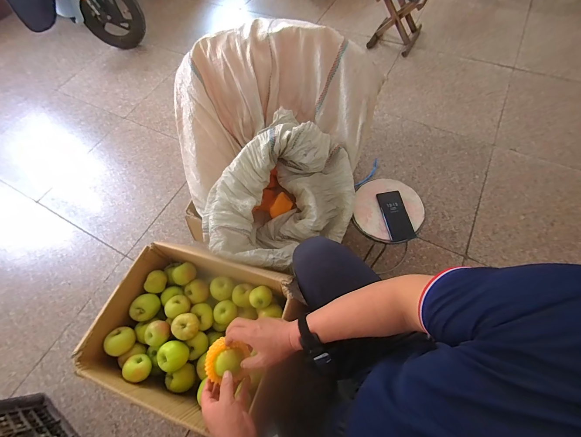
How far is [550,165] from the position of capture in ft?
3.83

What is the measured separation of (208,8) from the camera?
226.4 cm

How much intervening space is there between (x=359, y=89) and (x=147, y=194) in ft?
3.40

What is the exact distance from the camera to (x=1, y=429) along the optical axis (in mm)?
726

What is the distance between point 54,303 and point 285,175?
105.2cm

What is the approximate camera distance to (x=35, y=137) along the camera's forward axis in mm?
1525

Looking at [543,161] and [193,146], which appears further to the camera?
[543,161]

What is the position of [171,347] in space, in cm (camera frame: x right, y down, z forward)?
(-27.7, 30.0, 61.8)

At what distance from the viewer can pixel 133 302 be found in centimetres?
67.2

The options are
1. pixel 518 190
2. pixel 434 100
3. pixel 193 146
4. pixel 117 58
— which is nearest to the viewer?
pixel 193 146

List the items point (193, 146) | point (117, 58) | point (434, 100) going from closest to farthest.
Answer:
1. point (193, 146)
2. point (434, 100)
3. point (117, 58)

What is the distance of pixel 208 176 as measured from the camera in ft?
2.66

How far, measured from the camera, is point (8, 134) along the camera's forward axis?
5.065 feet

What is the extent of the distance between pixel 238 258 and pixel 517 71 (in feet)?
6.90

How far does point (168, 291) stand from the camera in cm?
71.2

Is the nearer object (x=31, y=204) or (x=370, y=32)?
(x=31, y=204)

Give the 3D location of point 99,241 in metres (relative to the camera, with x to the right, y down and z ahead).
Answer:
(-0.838, 0.102, 1.160)

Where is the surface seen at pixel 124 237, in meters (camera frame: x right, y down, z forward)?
(-0.723, 0.083, 1.157)

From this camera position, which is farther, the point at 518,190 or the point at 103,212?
the point at 103,212

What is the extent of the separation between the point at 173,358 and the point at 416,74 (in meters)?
1.89

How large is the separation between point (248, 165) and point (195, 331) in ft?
1.46

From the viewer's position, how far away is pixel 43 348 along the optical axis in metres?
0.98

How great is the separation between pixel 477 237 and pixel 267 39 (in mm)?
1028
